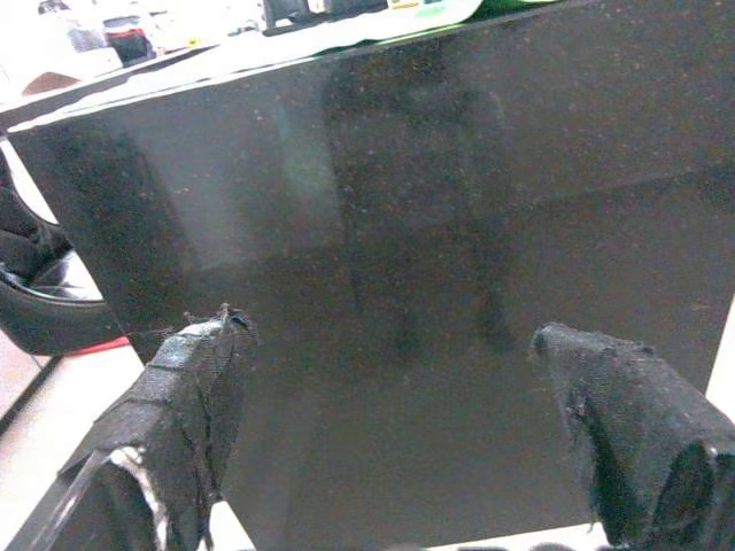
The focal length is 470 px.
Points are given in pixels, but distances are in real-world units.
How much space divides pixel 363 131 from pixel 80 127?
24.7 centimetres

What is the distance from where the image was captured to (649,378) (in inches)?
2.97

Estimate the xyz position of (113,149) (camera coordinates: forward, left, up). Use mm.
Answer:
(420, 232, 112)

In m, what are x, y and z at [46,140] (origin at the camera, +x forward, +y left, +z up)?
(0.413, 0.287, 0.118)

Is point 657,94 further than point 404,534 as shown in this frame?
No

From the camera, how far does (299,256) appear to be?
476 millimetres

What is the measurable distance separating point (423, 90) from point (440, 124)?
1.33 inches

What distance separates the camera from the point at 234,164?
43.0 cm

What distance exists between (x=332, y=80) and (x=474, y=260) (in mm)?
225

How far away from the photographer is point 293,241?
46.8 centimetres

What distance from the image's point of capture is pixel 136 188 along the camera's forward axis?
436mm

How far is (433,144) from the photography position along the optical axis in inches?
16.95

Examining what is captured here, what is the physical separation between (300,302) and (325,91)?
21.4 centimetres

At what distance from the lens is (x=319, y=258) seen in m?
0.479

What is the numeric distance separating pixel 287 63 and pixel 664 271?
450mm

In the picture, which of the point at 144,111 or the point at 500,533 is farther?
the point at 500,533

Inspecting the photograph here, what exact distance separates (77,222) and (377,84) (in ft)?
1.018

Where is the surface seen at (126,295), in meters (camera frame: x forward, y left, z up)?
(0.490, 0.256, -0.022)

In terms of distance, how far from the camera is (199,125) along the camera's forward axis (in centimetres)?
41.4

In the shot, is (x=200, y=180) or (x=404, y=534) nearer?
(x=200, y=180)

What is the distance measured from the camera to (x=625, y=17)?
1.280 ft
